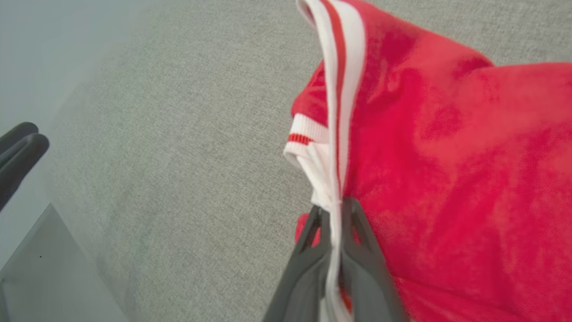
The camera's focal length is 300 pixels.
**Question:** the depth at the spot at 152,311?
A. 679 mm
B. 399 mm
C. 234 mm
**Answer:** C.

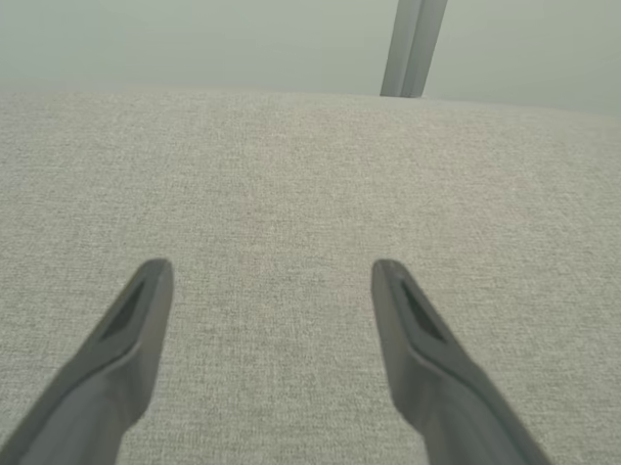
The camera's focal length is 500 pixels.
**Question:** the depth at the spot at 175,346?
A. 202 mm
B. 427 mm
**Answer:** A.

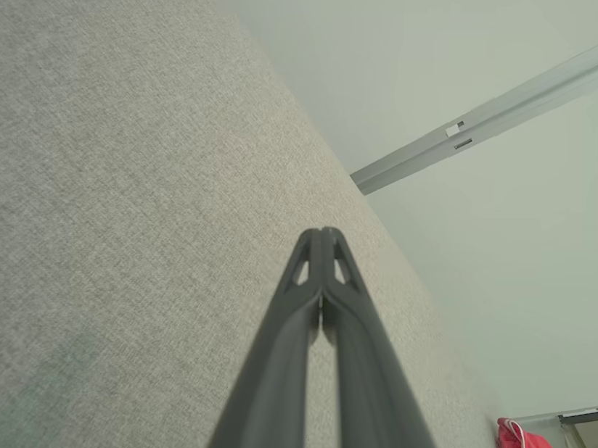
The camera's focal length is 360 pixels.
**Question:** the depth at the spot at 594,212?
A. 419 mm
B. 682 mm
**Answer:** B.

